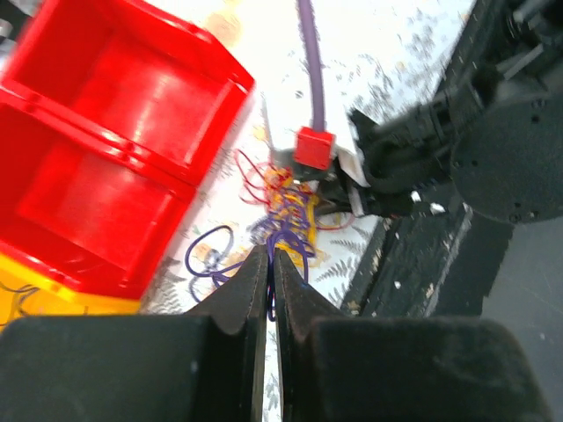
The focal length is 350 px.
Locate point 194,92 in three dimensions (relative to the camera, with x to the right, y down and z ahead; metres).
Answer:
(-0.084, -0.128, 0.363)

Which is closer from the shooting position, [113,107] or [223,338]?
[223,338]

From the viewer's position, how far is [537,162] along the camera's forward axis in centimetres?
14.0

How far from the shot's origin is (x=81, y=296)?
283mm

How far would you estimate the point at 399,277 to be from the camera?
0.37 meters

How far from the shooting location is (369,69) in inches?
14.57

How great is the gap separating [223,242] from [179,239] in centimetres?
4.5

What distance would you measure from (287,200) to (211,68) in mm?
151

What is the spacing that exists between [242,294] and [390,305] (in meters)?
0.32

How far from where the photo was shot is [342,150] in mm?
198

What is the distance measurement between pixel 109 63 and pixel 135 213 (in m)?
0.16

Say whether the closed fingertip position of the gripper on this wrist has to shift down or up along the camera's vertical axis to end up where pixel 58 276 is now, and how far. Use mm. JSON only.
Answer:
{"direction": "down", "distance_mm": 33}

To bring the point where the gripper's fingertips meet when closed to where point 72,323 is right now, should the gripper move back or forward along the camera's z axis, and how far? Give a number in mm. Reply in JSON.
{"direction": "back", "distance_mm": 116}

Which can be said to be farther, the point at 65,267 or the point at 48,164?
the point at 48,164

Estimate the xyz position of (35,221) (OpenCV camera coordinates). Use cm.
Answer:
(-24.7, 0.8, 35.2)

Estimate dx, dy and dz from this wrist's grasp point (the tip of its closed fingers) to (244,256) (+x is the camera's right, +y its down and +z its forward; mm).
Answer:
(-30, 26, 212)

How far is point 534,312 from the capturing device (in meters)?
0.37

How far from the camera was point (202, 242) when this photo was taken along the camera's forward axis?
0.36 meters

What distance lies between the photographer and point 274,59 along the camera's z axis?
36.8 centimetres

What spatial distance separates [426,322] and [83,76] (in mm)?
412

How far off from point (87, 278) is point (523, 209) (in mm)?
311

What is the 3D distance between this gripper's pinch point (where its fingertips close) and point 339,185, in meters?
0.10

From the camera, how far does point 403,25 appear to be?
1.221 ft

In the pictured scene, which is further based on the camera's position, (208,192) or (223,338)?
(208,192)

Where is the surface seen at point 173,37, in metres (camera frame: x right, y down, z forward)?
(-0.090, -0.158, 0.307)

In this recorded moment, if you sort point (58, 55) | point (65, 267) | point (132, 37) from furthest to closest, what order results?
point (132, 37) → point (58, 55) → point (65, 267)

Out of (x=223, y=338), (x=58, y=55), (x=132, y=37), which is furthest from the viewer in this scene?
(x=132, y=37)
